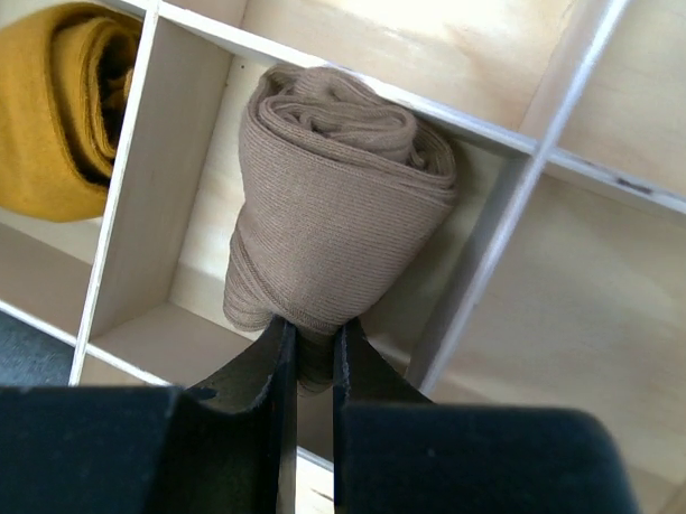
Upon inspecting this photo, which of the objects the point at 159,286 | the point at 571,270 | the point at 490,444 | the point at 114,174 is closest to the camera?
the point at 490,444

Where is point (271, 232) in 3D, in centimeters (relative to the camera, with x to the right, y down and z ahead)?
(-1.9, -0.7, 12.0)

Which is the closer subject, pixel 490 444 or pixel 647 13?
pixel 490 444

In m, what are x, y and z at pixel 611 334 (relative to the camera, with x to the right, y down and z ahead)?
(0.096, 0.028, 0.155)

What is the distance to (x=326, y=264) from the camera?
11.8 cm

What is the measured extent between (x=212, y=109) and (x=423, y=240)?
3.80 inches

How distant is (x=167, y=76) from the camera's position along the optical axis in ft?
0.434

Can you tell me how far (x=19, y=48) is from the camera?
0.126 meters

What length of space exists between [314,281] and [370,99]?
4.9 centimetres

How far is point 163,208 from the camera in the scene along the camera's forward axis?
159mm

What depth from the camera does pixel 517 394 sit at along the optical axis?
166mm

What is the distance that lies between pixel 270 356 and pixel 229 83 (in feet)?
0.371

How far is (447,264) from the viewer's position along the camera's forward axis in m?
0.163

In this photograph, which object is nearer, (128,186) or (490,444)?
(490,444)

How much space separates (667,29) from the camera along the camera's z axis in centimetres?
13.3

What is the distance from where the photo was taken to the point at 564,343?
0.521ft

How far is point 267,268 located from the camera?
4.90 inches

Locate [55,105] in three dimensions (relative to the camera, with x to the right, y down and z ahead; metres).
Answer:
(-0.084, -0.044, 0.127)

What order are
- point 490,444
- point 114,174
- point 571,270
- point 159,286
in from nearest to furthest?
1. point 490,444
2. point 114,174
3. point 571,270
4. point 159,286

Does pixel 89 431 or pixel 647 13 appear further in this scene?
pixel 647 13

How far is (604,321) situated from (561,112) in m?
0.088

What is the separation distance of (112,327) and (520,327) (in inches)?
5.87

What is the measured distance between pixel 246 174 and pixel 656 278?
0.457ft
